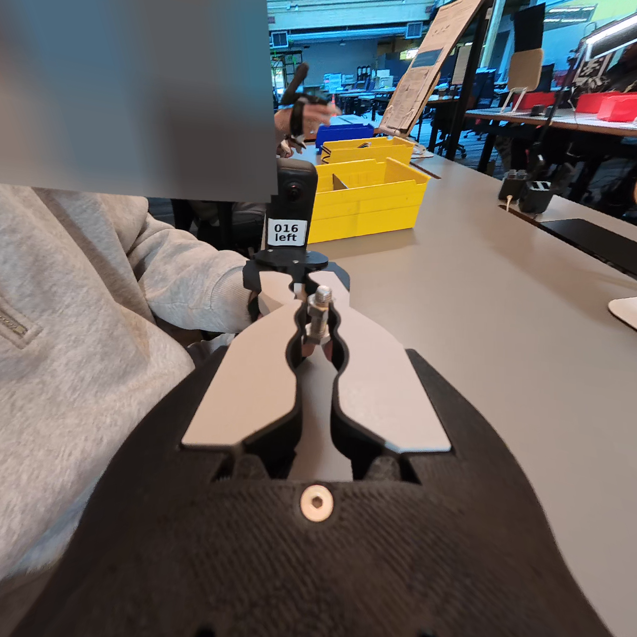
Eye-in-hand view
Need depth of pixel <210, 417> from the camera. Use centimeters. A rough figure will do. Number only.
7

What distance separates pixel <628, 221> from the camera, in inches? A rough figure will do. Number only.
73

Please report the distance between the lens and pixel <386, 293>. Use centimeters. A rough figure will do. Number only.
42

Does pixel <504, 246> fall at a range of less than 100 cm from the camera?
Yes

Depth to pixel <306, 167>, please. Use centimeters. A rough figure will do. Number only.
23

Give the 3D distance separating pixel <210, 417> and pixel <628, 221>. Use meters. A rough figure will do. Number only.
2.92

